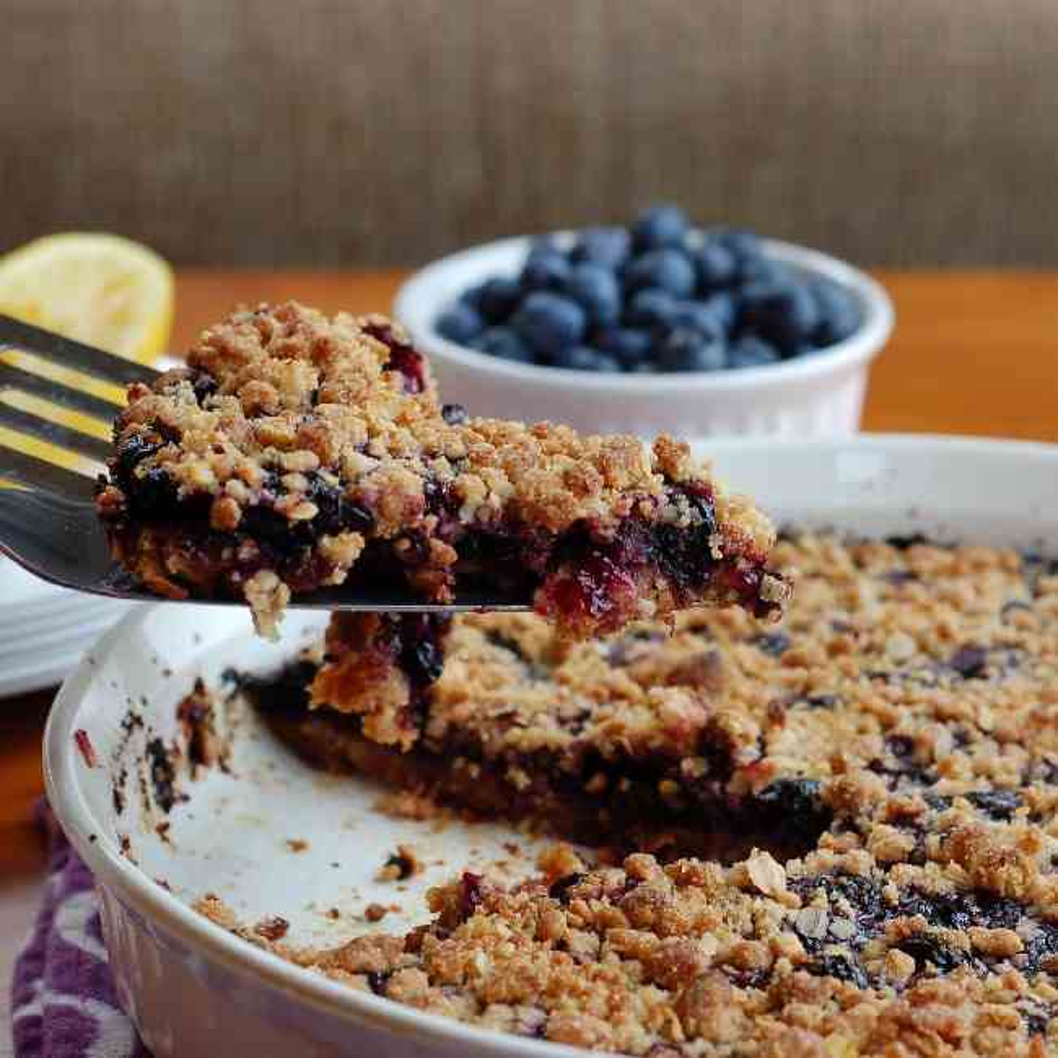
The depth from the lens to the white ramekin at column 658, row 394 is 530mm.
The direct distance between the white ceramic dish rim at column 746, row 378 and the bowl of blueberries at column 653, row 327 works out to 27mm.
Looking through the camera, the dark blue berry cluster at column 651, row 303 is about 551mm away.
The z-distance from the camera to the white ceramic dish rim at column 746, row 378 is 534mm.
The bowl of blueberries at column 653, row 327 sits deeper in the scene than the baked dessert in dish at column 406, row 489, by 161mm.
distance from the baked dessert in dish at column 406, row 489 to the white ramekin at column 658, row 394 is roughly 148mm
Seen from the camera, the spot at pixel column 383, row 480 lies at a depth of 390mm.
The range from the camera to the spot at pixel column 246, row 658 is 471mm.
